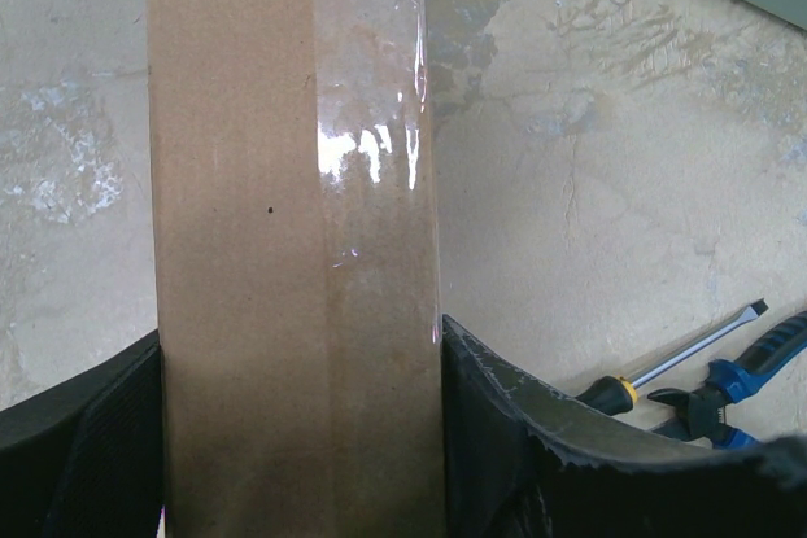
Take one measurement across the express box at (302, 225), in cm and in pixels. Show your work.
Physical size ≈ 5.8 cm
Opposite edges: (155, 232), (435, 220)
Size in the image = √((435 - 155)² + (232 - 220)²) = 280 px
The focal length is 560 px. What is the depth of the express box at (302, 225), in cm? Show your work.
Distance from the camera = focal length × physical size / size in the image = 560 × 5.8 / 280 = 11.6 cm
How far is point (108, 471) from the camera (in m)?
0.088
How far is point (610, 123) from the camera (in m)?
0.314
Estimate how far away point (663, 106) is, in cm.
31.6
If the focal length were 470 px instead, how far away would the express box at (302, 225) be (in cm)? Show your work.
Distance from the camera = focal length × physical size / size in the image = 470 × 5.8 / 280 = 9.7 cm
